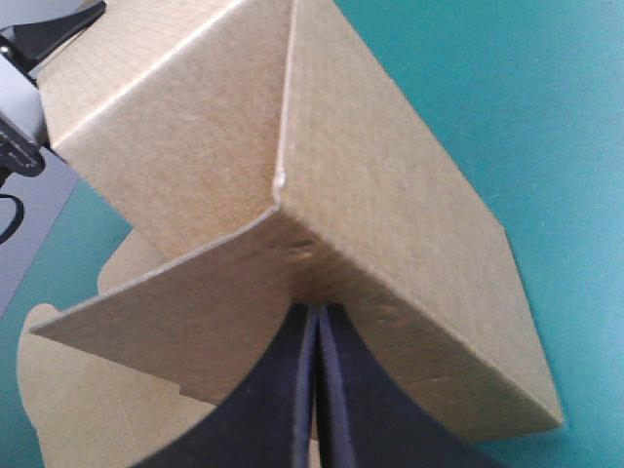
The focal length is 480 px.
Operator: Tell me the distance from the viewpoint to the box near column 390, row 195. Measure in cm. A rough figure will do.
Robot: 14 centimeters.
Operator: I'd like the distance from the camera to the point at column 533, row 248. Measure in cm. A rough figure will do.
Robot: 25 centimeters.
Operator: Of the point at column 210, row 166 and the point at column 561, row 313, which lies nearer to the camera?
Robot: The point at column 210, row 166.
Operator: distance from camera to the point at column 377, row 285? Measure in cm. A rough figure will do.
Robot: 11 centimeters.
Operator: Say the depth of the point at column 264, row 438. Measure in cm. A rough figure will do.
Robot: 7 centimeters.
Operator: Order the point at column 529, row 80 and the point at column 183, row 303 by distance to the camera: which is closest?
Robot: The point at column 183, row 303.
